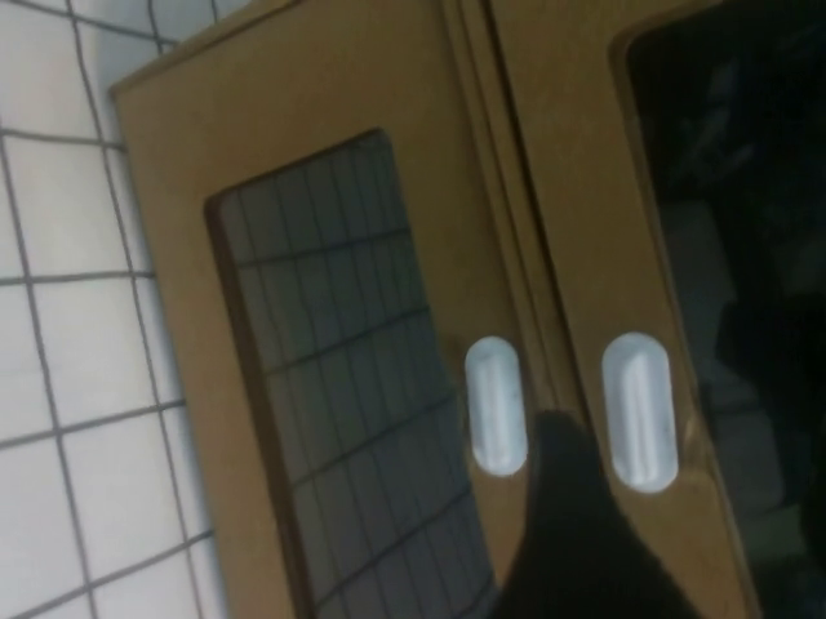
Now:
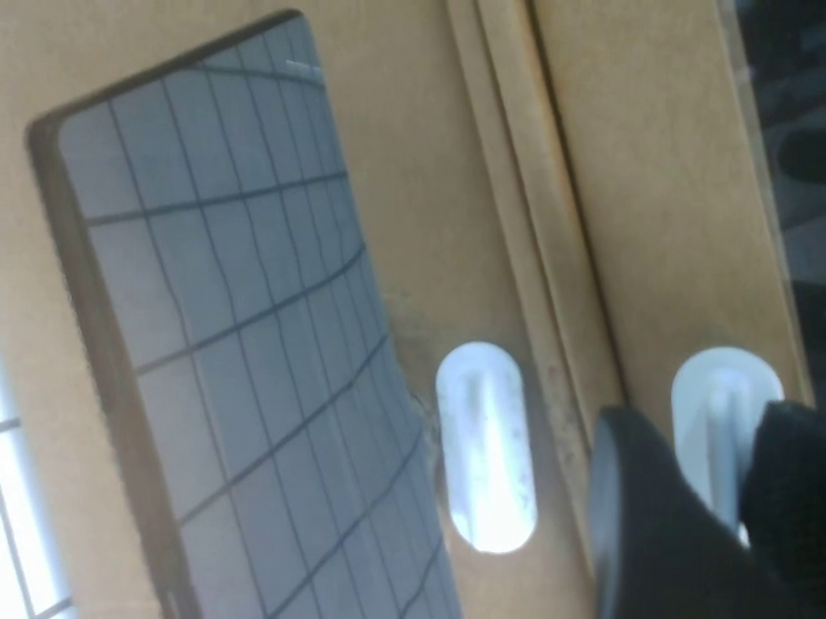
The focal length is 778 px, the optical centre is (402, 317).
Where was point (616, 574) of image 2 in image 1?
on the gripper
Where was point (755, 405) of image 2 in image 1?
[655, 370]
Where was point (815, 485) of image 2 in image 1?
on the gripper
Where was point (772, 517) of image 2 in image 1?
on the gripper
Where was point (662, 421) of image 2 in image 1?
[603, 383]
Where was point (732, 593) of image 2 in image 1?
on the gripper
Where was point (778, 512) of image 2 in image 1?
on the gripper
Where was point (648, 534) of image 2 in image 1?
on the gripper
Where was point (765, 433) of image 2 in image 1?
on the gripper
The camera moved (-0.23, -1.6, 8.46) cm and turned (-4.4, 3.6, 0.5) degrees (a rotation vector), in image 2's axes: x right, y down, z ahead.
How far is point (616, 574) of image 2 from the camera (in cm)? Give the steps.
Match in image 1: it moves with the camera, so can't triangulate
Depth ~ 7.2 cm
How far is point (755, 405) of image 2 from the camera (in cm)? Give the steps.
Match in image 1: (655, 370)
Lens distortion: small
With the camera's turn undone = (655, 370) rotated by (4.4, -3.6, -0.5) degrees = (602, 308)
Shift in x = 602 - 755 = -153 px
Pixels from centre = 602 - 402 = 200 px
Depth = (focal length * move right - pixels from centre * move ahead) / shift = (778 * (-0.23) - 200 * 8.46) / (-153) = (-178.94 - 1692) / (-153) = -1870.94 / (-153) = 12.2 cm
